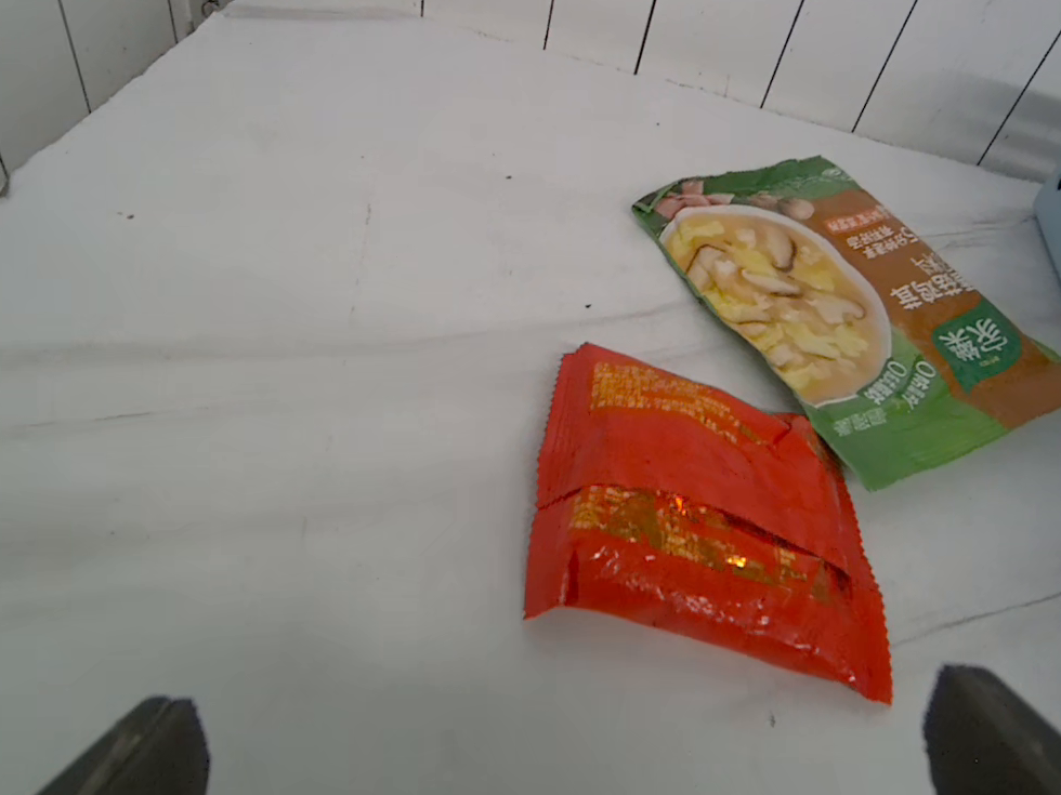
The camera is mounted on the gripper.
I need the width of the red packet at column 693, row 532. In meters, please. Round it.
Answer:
~0.07 meters
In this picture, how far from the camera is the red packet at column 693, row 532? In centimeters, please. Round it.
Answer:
~18 centimeters
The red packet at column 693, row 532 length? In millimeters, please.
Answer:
~92 millimeters
